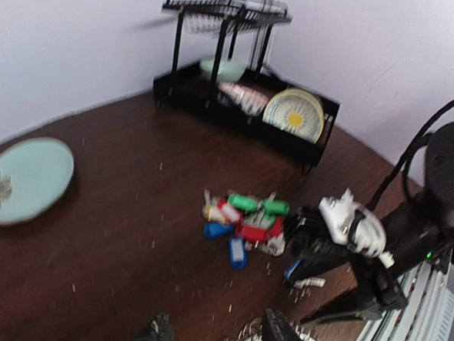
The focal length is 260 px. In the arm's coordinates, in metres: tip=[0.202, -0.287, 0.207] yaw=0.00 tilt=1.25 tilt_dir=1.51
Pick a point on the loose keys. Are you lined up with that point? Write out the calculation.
Loose keys: at (248, 219)
Going straight down, the gripper lands: below the picture
Offset right in the picture: about 0.075 m
Offset up in the picture: about 0.215 m
Picture right, in the arm's axes = (cos(yaw), sin(yaw)) = (cos(0.00), sin(0.00)) = (1.000, 0.000)
Picture up, in the arm's axes = (-sin(yaw), cos(yaw)) = (0.000, 1.000)
Move = offset right * picture right + offset up * picture up = 0.075 * (1.000, 0.000) + 0.215 * (0.000, 1.000) = (0.075, 0.215) m
New position = tip + move = (0.202, -0.287) + (0.075, 0.215) = (0.277, -0.072) m
Distance to move = sqrt(0.075^2 + 0.215^2) = 0.228 m
Lined up (within 0.02 m)? 0.228 >= 0.02, so no
